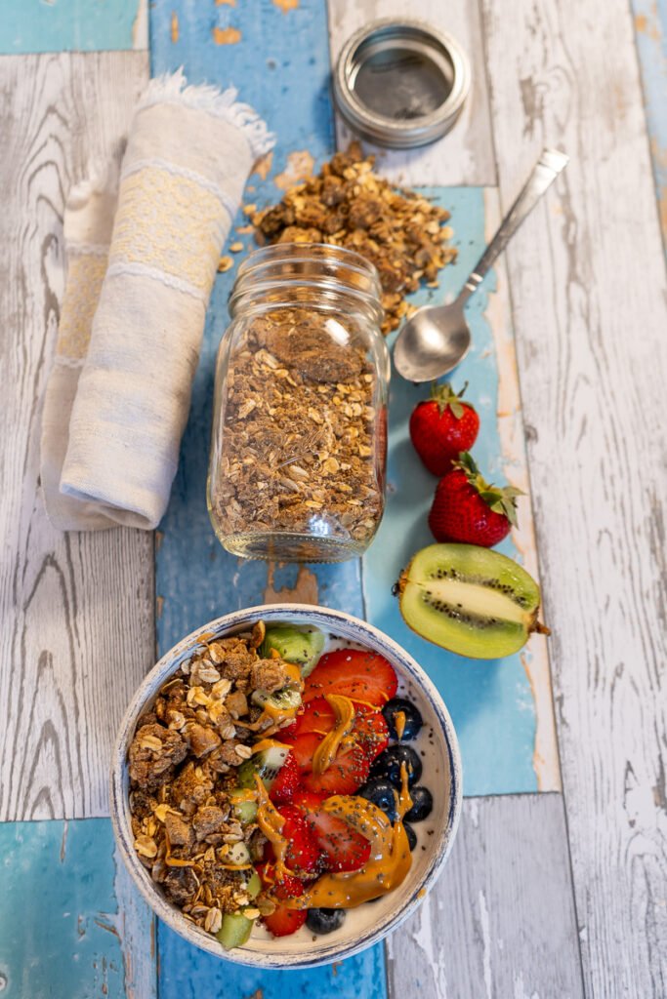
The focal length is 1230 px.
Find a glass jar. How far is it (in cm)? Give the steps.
Position in the image: (300, 408)
Endpoints: (291, 560), (309, 246)
Size in the image = √((309 − 291)² + (560 − 246)²) = 315 px
Actual size ≈ 13.5 cm
Depth = focal length × actual size / size in the image = 1230 × 13.5 / 315 = 52.7 cm
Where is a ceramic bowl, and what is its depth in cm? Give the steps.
Position in the image: (428, 831)
Endpoints: (299, 966), (326, 610)
Size in the image = √((326 − 299)² + (966 − 610)²) = 357 px
Actual size ≈ 14.6 cm
Depth = focal length × actual size / size in the image = 1230 × 14.6 / 357 = 50.3 cm
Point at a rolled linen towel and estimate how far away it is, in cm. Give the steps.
Position in the image: (154, 300)
Endpoints: (102, 525), (206, 89)
Size in the image = √((206 − 102)² + (525 − 89)²) = 448 px
Actual size ≈ 20.5 cm
Depth = focal length × actual size / size in the image = 1230 × 20.5 / 448 = 56.3 cm
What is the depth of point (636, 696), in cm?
58.6
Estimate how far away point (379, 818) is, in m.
0.498
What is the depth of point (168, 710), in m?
0.505
